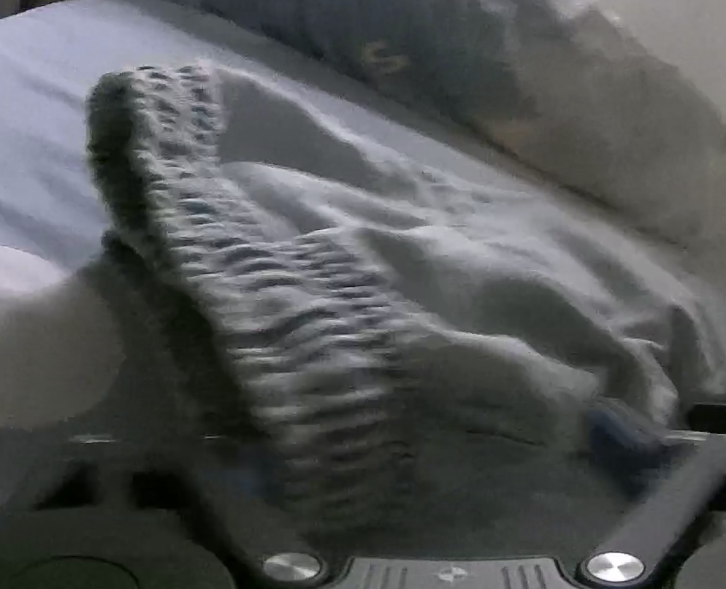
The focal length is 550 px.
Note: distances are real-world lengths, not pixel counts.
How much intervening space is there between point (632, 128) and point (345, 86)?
46.8cm

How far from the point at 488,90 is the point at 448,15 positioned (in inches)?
4.51

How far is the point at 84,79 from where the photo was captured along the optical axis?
0.31 meters

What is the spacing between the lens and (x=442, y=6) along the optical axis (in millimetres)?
620

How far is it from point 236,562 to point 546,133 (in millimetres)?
750

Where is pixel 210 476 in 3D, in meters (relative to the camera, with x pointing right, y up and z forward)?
(-0.026, -0.029, 0.084)

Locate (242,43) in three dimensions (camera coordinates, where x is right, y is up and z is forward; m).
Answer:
(-0.144, 0.277, 0.559)

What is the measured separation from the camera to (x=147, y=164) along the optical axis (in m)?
0.15

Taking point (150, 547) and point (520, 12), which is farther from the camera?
point (520, 12)

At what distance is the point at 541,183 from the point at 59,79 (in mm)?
607

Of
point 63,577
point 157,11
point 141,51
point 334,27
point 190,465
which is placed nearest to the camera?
point 63,577

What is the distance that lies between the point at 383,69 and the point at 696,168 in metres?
0.64

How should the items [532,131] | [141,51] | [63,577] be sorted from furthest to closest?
[532,131] → [141,51] → [63,577]

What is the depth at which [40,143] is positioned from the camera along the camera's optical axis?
237 mm

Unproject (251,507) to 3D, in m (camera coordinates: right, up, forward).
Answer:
(-0.018, -0.032, 0.077)

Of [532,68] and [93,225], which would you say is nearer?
[93,225]

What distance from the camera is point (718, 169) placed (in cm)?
91.0

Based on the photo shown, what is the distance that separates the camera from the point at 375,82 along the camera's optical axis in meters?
0.66

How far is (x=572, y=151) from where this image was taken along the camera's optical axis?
73.4cm

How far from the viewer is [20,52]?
0.30 metres

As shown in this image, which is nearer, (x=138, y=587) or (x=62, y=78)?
(x=138, y=587)

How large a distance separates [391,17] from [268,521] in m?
0.66

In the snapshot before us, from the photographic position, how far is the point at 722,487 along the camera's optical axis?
6.8cm
